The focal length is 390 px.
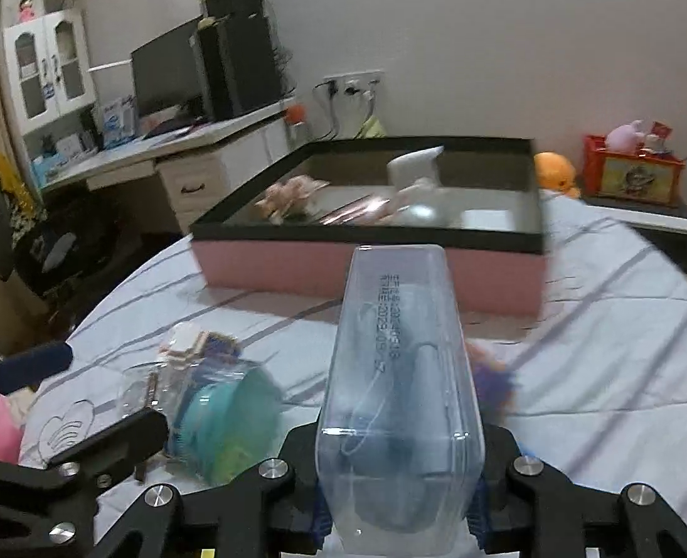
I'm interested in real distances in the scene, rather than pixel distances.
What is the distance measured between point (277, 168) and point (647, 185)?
1.143 meters

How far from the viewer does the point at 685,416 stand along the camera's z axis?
131 mm

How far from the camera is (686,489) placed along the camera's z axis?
102 millimetres

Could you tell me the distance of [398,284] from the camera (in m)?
0.111

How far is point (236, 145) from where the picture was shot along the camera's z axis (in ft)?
3.841

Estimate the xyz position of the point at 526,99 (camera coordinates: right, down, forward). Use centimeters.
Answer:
(60.7, -63.5, 112.9)

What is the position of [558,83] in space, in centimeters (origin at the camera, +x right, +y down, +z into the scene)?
(70.0, -68.4, 104.6)

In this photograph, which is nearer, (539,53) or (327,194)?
(327,194)

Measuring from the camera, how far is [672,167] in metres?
0.841

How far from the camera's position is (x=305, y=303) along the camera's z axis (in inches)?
11.20

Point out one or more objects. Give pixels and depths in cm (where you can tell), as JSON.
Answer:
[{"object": "pink tray", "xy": [268, 267], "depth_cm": 29.4}, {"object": "clear case", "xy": [398, 390]}]

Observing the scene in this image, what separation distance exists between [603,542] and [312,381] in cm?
18.0

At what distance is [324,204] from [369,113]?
3.587 ft

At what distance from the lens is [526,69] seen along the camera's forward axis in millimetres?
1066

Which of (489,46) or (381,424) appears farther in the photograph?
(489,46)

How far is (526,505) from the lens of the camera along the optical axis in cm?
6.3

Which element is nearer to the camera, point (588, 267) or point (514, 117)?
point (588, 267)

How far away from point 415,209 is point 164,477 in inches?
9.37
